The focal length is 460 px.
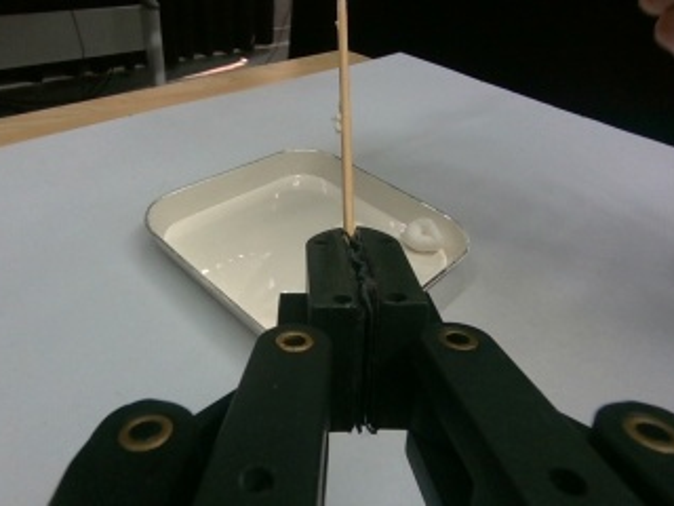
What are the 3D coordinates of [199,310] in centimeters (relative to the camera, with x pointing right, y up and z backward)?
(-7.1, -3.0, -22.9)

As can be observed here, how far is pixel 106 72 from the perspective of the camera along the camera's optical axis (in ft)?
6.30

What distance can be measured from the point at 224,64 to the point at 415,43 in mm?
1492

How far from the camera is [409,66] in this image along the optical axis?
59.6cm

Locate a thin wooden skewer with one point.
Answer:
(344, 117)

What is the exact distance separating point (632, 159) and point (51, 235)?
0.49 meters

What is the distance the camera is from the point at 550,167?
41.3 cm

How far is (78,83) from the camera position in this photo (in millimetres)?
1842

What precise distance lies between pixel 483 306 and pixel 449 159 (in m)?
0.18

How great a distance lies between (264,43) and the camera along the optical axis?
8.088ft

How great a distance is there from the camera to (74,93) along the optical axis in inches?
69.71

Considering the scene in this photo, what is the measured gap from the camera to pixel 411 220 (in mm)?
304

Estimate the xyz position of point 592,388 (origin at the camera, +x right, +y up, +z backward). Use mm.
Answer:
(122, -65, -227)

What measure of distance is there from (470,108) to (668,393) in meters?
0.35

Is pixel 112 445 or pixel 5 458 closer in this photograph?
pixel 112 445

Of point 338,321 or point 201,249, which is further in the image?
point 201,249

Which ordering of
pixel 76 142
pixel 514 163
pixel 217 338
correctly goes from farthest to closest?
pixel 514 163, pixel 76 142, pixel 217 338

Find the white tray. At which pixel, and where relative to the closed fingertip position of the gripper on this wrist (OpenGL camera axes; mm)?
(175,216), offset (-102, 30, -163)

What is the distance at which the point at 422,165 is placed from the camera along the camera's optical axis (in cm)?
38.7
